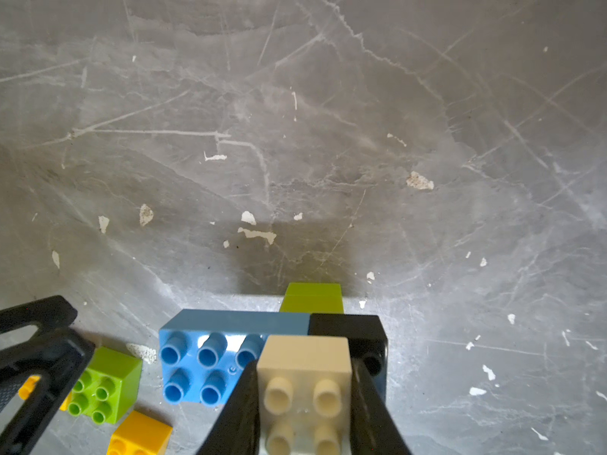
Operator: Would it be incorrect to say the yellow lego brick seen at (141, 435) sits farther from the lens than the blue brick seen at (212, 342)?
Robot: no
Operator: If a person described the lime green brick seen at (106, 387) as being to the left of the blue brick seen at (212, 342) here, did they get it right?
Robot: yes
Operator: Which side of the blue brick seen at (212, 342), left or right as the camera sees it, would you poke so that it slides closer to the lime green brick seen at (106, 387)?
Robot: right
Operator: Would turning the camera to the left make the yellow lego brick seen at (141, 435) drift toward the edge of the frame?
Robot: no
